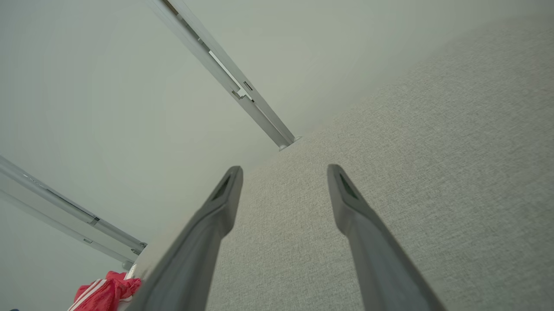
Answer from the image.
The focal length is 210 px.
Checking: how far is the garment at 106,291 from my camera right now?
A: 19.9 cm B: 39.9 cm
B
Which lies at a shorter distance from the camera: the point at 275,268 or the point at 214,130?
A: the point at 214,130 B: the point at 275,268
B
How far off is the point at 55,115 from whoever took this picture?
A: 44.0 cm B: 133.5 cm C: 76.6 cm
C
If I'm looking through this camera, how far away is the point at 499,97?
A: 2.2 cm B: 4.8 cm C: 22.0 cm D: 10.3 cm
C
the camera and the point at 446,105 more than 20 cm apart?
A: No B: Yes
B
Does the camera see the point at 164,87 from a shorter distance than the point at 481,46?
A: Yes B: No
B
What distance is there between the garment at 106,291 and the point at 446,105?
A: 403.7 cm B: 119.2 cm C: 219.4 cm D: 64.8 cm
D
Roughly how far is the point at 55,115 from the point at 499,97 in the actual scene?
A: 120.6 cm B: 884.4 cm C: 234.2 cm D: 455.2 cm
A
